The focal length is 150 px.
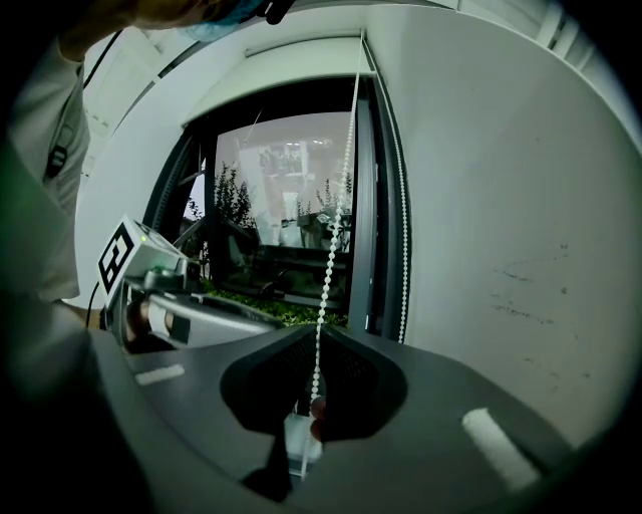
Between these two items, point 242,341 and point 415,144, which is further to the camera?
point 415,144

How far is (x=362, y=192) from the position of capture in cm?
26.8

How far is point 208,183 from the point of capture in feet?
1.705

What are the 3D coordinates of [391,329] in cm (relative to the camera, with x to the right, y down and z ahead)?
(9.6, 10.7, 19.0)

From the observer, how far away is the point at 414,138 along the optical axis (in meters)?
0.173

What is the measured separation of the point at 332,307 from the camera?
586 mm

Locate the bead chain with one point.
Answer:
(337,221)

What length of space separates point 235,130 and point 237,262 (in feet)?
1.862

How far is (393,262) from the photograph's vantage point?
0.674 ft

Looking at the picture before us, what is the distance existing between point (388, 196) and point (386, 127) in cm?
16.7

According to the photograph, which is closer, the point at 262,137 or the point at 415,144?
the point at 415,144

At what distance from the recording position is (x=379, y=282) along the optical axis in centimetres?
24.4

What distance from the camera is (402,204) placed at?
0.213m

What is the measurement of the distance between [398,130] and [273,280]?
63.0cm

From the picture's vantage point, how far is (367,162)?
27.5 centimetres

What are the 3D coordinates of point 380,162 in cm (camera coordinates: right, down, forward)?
(11.7, -18.8, 27.2)

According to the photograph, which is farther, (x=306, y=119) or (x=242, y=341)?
(x=306, y=119)

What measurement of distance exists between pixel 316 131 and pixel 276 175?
0.698 ft
